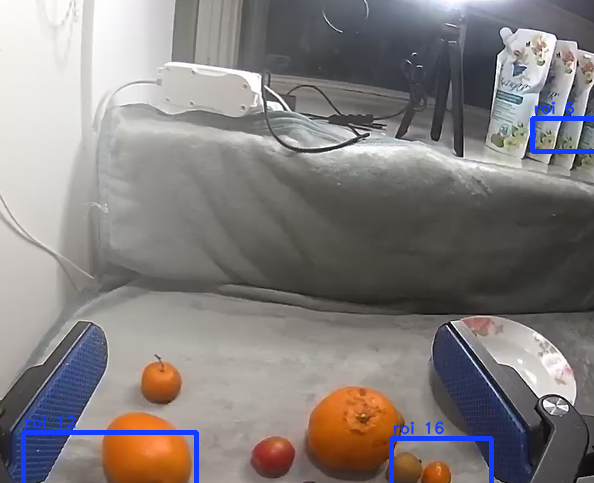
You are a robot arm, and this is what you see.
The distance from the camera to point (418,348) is 42.6 centimeters.
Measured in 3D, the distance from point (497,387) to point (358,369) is 32.8 centimeters.
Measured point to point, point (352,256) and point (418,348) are 13.3 centimeters apart.
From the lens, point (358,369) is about 39.2 centimeters away.
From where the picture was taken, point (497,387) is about 8.0 centimeters away.
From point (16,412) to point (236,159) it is 36.7 centimeters.
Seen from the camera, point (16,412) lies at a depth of 6.4 centimeters.
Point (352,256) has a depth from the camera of 44.5 centimeters.
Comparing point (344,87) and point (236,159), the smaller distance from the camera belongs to point (236,159).
